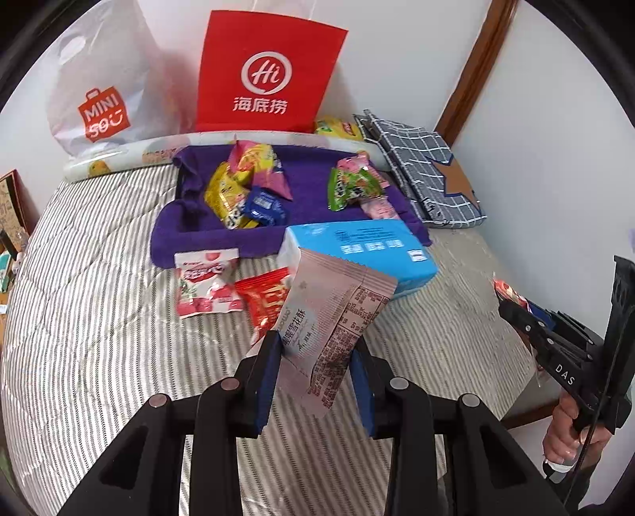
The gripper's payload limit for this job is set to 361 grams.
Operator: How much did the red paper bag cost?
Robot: The photo doesn't show what the bag cost, so I can't tell.
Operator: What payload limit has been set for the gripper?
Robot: 361 grams
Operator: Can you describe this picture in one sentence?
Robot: Two black gripper arms hold a pale pink packet above a striped padded surface with snack packets, a purple cloth, a blue and white box and shopping bags, while a hand holds another black gripper at the right.
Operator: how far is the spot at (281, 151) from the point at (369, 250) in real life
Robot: roughly 25.9 centimeters
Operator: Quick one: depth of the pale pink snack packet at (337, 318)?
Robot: It's roughly 10.6 centimeters from the lens.
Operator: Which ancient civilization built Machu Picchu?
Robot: The Inca built Machu Picchu.
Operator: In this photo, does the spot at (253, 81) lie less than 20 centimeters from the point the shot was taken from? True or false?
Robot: false
